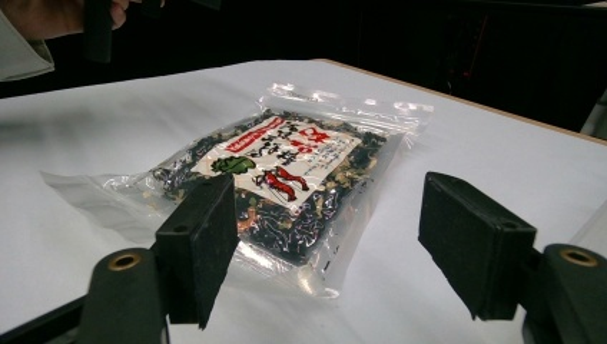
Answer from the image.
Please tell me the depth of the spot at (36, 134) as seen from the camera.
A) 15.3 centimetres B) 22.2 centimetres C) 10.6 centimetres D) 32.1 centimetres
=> D) 32.1 centimetres
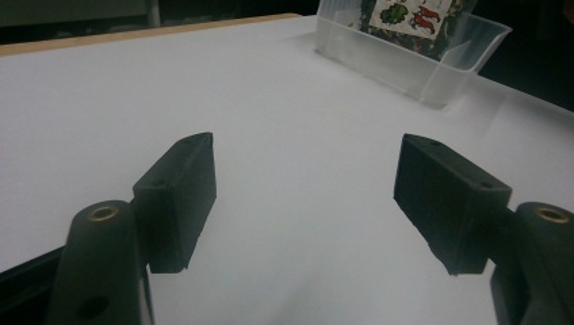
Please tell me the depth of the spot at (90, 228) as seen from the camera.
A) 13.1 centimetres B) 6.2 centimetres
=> B) 6.2 centimetres
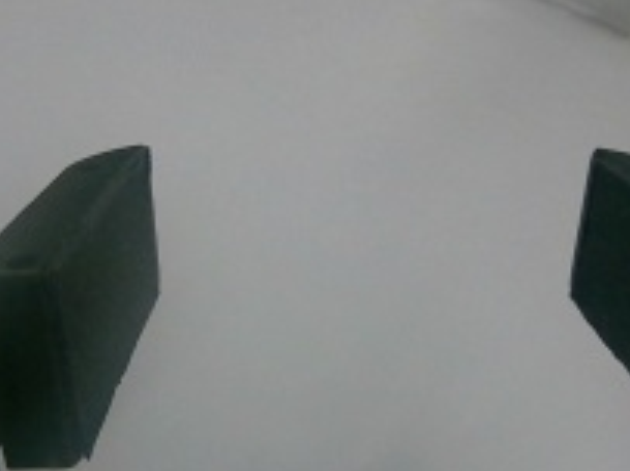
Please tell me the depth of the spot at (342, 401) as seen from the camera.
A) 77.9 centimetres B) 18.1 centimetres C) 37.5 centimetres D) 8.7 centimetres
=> B) 18.1 centimetres
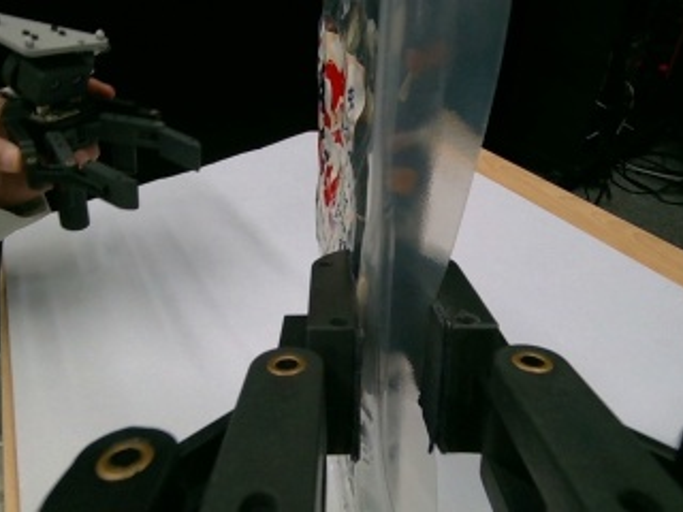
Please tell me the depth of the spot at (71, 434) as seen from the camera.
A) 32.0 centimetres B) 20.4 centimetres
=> A) 32.0 centimetres
